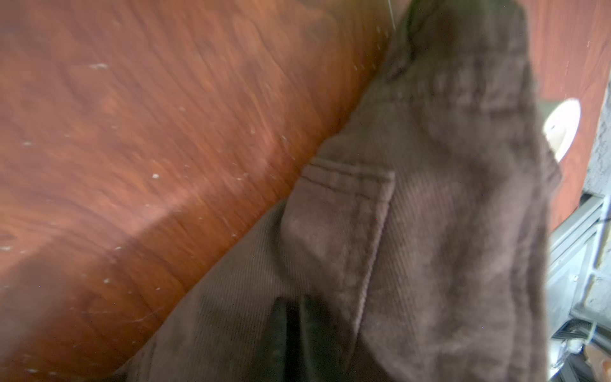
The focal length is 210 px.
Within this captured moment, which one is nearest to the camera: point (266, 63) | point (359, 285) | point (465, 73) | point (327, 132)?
point (465, 73)

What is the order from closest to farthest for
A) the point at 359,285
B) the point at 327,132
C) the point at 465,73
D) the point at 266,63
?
the point at 465,73, the point at 359,285, the point at 266,63, the point at 327,132

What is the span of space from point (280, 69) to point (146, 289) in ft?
0.407

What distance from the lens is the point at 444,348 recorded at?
0.079 meters

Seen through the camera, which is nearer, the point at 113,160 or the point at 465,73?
the point at 465,73

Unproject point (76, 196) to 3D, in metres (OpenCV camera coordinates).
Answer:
(-0.091, 0.003, 0.088)

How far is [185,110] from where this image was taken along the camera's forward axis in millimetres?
94

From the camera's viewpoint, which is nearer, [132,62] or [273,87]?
[132,62]

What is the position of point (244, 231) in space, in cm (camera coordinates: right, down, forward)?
(-3.0, 2.3, 12.2)

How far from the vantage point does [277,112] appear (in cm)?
10.9

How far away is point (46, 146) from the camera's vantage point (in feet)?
0.264

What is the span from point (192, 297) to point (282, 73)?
11.3 centimetres

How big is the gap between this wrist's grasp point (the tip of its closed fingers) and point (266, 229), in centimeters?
4.0

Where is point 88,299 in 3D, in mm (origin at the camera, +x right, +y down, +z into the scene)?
(-99, 49, 102)

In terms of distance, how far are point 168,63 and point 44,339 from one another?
0.432 ft

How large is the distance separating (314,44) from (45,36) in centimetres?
10.2

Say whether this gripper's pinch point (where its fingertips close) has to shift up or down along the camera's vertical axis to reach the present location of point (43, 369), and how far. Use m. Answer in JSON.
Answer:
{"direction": "down", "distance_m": 0.031}

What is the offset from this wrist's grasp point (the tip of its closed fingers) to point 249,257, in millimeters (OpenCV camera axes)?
(-25, -19, 12)

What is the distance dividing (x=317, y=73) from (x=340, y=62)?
14mm

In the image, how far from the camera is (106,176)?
3.54 inches

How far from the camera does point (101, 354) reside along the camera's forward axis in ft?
0.367

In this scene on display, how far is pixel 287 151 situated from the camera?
0.117 metres

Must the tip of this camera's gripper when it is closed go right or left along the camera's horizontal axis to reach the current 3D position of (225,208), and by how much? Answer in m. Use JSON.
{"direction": "left", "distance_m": 0.039}

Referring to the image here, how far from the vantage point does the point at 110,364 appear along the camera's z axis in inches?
4.54

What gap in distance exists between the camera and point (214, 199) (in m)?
0.110

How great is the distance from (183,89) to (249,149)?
3.7 cm
